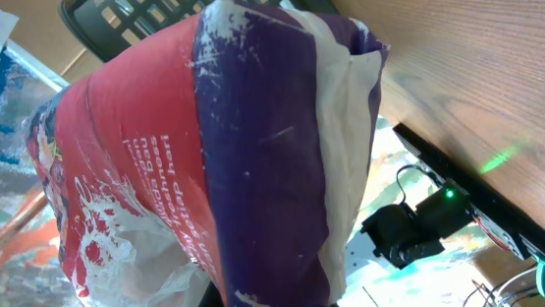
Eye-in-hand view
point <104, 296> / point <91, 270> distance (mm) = 11
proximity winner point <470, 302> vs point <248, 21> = point <248, 21>
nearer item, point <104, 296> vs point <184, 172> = point <184, 172>
